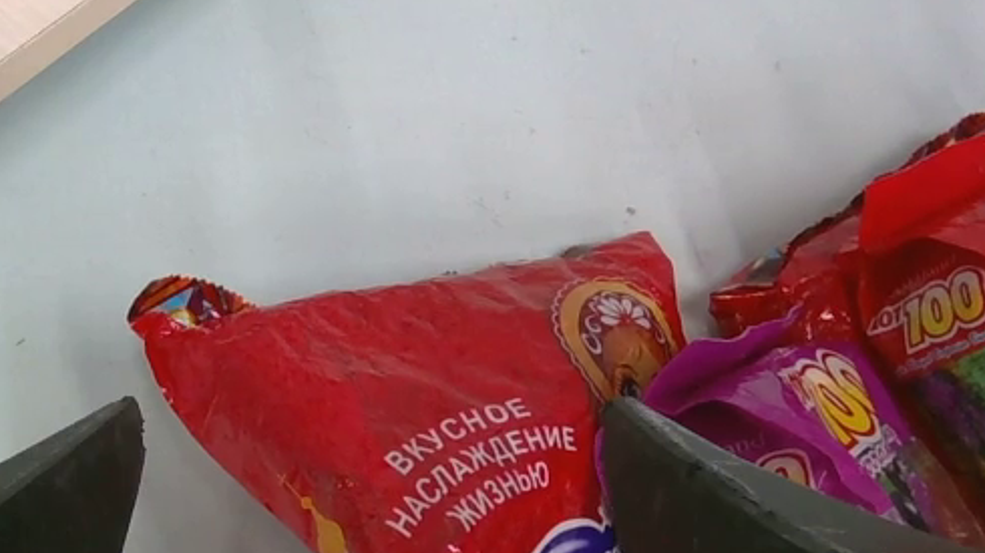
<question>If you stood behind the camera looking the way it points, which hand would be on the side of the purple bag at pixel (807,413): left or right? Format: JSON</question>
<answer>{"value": "right"}</answer>
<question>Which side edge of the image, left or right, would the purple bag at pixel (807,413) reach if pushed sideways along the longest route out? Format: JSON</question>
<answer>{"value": "left"}</answer>
